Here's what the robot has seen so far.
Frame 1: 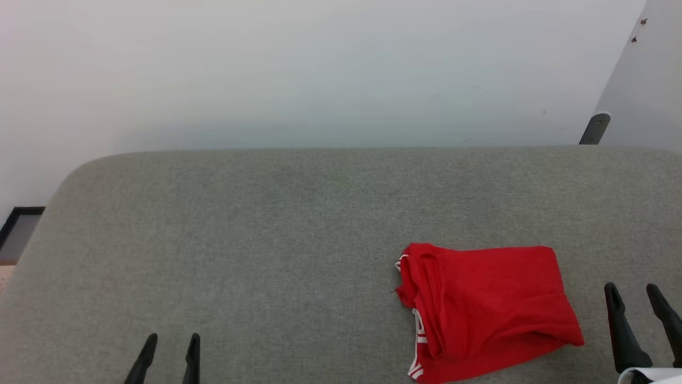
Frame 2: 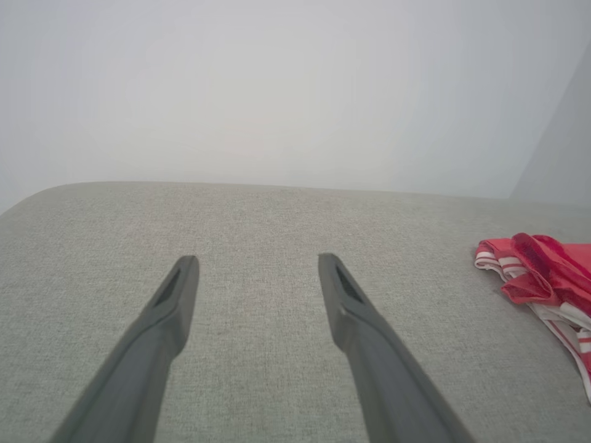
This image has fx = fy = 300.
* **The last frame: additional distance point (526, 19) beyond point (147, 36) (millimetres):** 89
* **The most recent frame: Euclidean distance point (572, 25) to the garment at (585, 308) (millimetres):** 675
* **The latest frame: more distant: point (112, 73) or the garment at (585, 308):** point (112, 73)
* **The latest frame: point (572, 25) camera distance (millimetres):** 619
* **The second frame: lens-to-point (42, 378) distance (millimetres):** 184
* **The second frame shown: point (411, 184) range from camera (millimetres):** 759
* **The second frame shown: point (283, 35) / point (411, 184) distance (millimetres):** 448
